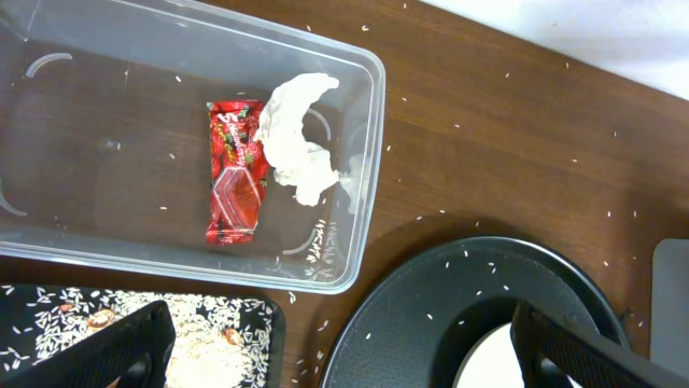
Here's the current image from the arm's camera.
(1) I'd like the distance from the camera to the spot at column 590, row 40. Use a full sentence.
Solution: From where the picture was taken, the spot at column 590, row 40 is about 41.3 cm away.
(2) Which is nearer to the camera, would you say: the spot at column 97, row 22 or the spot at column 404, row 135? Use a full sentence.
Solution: Weighing the spot at column 97, row 22 against the spot at column 404, row 135 for camera distance, the nearer is the spot at column 97, row 22.
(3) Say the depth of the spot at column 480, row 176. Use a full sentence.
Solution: Along the camera's viewing axis, the spot at column 480, row 176 is 39.4 cm out.
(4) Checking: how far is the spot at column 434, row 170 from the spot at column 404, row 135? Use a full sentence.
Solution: The 3D distance between the spot at column 434, row 170 and the spot at column 404, row 135 comes to 5.1 cm.
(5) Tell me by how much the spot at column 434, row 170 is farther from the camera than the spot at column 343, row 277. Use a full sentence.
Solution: Along the optical axis, the spot at column 434, row 170 lies beyond the spot at column 343, row 277 by 13.4 cm.
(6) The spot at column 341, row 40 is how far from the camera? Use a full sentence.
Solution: Seen from the camera, the spot at column 341, row 40 lies at a depth of 37.8 cm.
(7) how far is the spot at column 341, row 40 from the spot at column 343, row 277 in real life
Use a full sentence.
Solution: As the crow flies, the spot at column 343, row 277 to the spot at column 341, row 40 is 26.0 cm.
